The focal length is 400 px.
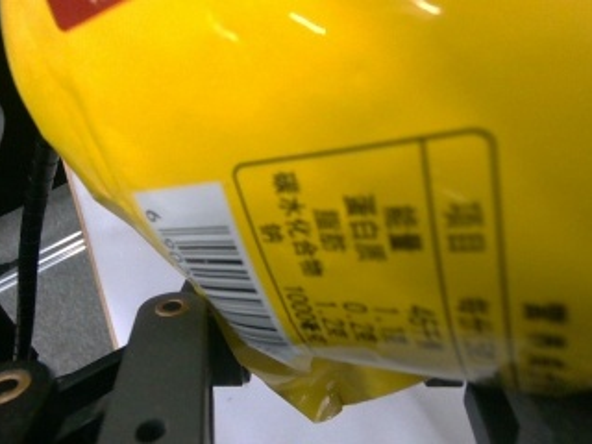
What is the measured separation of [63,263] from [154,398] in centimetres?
133.7

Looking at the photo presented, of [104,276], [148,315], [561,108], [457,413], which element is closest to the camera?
[561,108]

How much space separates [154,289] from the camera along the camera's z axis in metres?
0.20

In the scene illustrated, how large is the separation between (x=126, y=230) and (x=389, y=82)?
8.79 inches

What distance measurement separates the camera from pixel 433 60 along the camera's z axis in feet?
0.13

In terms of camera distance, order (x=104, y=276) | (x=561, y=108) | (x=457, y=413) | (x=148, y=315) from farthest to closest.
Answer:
1. (x=104, y=276)
2. (x=457, y=413)
3. (x=148, y=315)
4. (x=561, y=108)

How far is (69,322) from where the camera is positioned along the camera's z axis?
1074 mm

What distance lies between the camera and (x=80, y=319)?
1079 millimetres

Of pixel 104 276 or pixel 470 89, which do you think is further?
pixel 104 276

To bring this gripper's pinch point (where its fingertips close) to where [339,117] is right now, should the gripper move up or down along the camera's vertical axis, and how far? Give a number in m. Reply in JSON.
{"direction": "up", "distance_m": 0.018}

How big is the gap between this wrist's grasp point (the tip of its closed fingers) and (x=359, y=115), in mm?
71

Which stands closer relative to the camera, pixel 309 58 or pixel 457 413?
pixel 309 58

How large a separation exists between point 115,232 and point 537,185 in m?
0.23

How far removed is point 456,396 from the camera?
14.9 cm

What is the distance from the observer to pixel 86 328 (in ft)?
3.47

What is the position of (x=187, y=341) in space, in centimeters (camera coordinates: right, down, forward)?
(-2.0, 2.1, 7.2)

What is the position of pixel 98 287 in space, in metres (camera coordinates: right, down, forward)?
(-0.105, 0.035, 0.212)

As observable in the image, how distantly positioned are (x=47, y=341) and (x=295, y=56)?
1240mm

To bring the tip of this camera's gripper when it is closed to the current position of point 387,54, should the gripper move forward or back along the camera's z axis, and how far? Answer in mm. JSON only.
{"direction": "back", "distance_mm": 72}

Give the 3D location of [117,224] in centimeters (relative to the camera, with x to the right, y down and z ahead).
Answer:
(-10.7, 0.2, 23.9)

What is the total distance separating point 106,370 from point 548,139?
0.255 ft

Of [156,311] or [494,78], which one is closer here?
[494,78]

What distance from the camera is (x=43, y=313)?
1.10 m

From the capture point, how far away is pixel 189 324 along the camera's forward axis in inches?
3.01

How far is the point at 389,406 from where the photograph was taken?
15.1 centimetres

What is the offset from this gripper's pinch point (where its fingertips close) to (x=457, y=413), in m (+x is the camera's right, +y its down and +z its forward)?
(0.051, 0.063, 0.033)
